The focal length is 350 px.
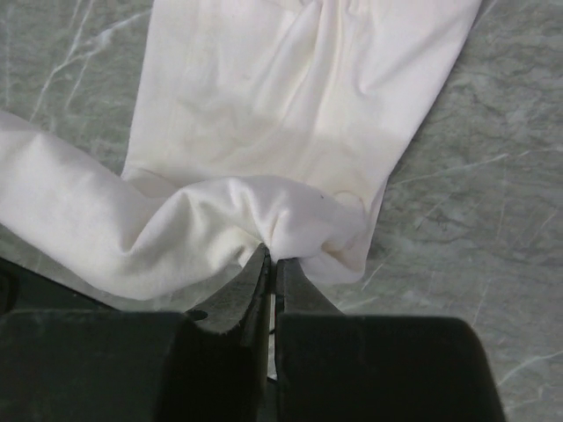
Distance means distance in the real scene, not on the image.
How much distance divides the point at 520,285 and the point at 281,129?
235mm

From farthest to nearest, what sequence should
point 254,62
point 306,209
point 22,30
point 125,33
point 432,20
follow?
point 22,30 > point 125,33 > point 254,62 > point 432,20 > point 306,209

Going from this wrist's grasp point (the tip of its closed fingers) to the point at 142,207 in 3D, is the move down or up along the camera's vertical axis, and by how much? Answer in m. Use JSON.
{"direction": "up", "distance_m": 0.019}

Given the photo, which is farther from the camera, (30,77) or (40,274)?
(40,274)

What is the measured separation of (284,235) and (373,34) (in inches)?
8.60

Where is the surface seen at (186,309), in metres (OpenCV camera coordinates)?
(-0.103, 0.101, 0.347)

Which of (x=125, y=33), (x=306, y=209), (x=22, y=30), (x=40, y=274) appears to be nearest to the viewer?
(x=306, y=209)

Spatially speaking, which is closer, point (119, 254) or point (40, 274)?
point (119, 254)

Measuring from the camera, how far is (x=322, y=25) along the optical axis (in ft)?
0.910

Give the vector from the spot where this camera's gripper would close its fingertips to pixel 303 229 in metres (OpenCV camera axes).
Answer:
(0.011, -0.011, -0.014)

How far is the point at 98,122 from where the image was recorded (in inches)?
13.27

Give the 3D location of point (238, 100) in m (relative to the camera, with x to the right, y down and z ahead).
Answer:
(-0.044, -0.096, 0.304)

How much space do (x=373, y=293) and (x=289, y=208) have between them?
0.200 metres

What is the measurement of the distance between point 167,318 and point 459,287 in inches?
11.92

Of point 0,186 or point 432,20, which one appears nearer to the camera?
point 0,186

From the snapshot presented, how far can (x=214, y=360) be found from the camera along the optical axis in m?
0.047

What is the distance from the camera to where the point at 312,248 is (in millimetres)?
138

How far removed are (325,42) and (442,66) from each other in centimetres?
9.3

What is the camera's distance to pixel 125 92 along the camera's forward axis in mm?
326

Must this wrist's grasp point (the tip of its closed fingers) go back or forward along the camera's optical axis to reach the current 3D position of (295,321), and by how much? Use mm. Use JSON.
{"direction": "back", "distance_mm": 116}

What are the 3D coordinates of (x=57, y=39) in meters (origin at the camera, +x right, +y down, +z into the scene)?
(-0.225, -0.166, 0.333)

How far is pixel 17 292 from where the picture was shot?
1.270ft

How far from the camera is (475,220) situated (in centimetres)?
27.8

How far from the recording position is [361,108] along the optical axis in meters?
0.283

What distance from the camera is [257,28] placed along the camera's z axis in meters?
0.292

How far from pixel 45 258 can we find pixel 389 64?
0.400 metres

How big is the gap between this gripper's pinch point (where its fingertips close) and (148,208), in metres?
0.060
